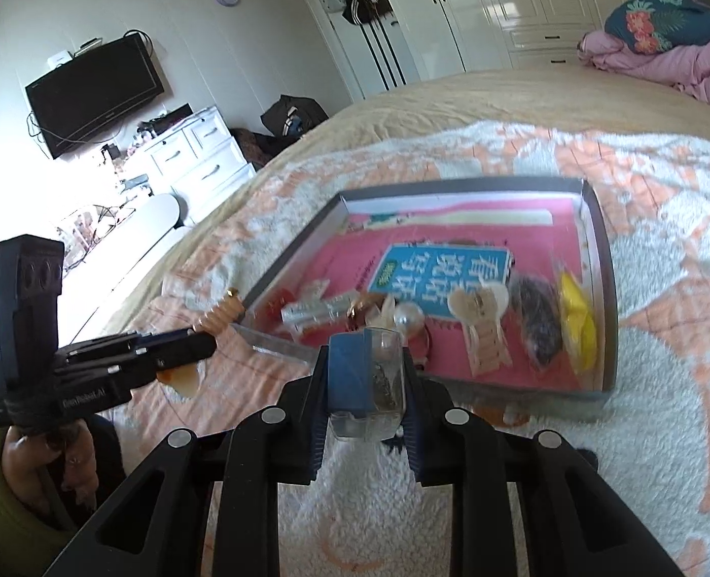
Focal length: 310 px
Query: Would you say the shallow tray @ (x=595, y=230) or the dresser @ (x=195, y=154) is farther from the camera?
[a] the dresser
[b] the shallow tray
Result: a
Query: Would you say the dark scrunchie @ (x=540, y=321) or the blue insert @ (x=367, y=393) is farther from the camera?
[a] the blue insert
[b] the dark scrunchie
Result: b
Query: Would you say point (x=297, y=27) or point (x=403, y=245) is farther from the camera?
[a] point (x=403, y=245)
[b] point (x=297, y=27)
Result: b
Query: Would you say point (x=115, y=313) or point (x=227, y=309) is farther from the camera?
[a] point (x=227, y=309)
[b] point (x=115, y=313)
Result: b
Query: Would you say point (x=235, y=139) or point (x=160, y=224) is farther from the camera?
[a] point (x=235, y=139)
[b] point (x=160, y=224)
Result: a
